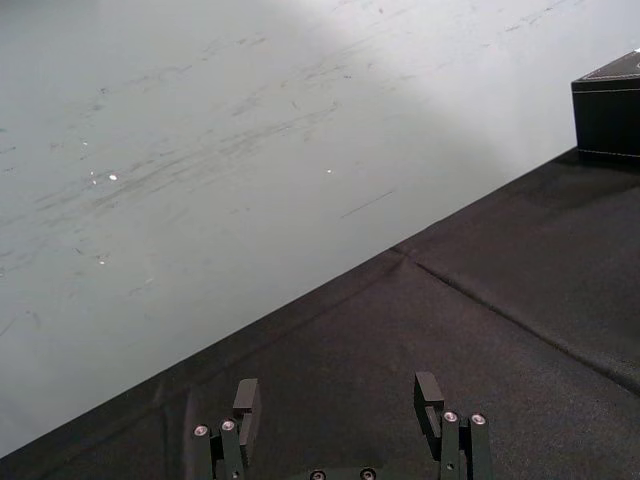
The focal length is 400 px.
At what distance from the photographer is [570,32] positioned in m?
0.697

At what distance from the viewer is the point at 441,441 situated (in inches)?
4.69

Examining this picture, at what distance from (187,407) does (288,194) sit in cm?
36.6

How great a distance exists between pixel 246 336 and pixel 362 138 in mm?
379

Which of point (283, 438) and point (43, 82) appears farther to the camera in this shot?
point (43, 82)

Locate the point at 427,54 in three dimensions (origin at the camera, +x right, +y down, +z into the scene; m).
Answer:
(0.174, -0.311, 0.660)

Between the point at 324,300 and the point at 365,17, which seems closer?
the point at 324,300

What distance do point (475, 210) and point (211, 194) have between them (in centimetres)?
40.1

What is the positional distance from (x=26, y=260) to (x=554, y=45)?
3.146ft

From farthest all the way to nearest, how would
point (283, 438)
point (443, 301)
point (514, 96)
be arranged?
point (514, 96) > point (443, 301) > point (283, 438)

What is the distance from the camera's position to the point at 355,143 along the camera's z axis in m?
0.677

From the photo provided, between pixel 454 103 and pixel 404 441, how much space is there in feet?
1.963

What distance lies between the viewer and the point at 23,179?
0.586m

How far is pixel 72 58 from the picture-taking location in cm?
56.4

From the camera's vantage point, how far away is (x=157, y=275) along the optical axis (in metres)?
0.659

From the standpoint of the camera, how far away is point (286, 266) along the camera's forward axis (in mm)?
707

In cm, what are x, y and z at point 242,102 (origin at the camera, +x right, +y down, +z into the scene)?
(-12.7, -21.7, 62.3)

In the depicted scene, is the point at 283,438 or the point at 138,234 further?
the point at 138,234

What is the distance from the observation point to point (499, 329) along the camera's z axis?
1.027 ft

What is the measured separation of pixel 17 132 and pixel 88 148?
9.7 centimetres

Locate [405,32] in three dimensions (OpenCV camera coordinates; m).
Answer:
(0.134, -0.339, 0.643)

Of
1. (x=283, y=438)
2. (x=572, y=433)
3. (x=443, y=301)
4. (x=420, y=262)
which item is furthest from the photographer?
(x=420, y=262)

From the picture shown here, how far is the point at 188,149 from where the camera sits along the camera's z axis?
61.9 centimetres
